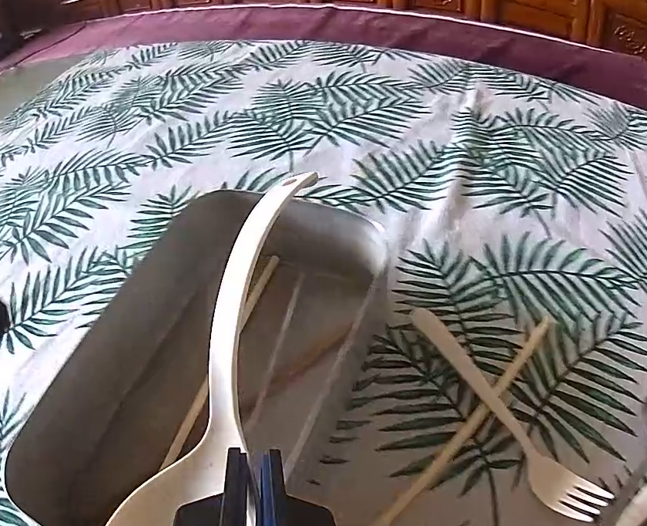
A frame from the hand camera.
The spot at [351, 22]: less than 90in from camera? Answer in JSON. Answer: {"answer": true}
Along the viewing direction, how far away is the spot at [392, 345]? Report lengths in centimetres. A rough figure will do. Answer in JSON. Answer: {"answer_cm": 26}
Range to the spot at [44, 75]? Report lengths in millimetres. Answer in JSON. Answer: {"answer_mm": 669}
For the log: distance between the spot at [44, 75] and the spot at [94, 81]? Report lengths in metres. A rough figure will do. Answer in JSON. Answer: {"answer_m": 0.18}
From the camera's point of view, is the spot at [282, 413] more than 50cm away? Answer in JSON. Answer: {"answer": false}
